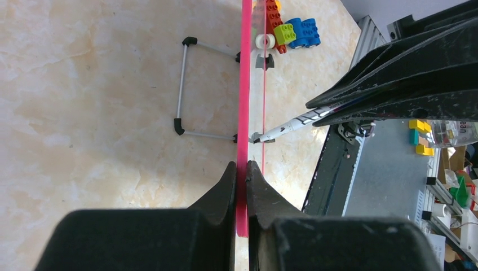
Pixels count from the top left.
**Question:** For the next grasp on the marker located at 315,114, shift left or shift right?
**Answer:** right

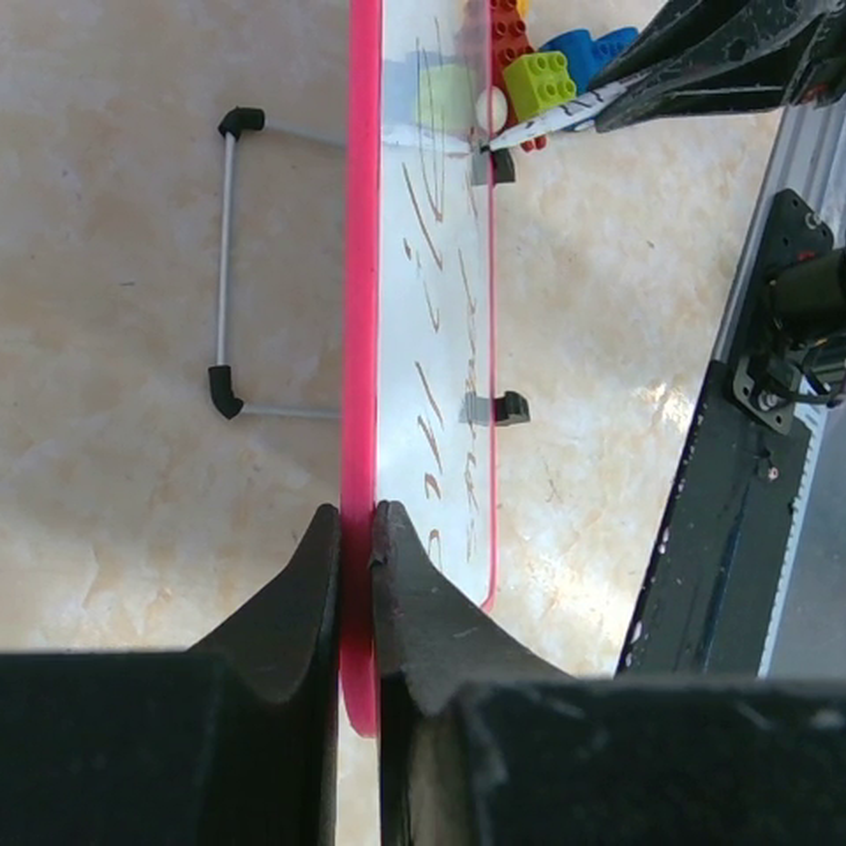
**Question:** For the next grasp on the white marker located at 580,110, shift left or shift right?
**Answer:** right

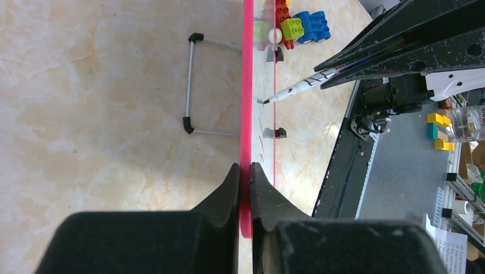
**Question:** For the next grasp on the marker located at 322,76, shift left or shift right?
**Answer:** right

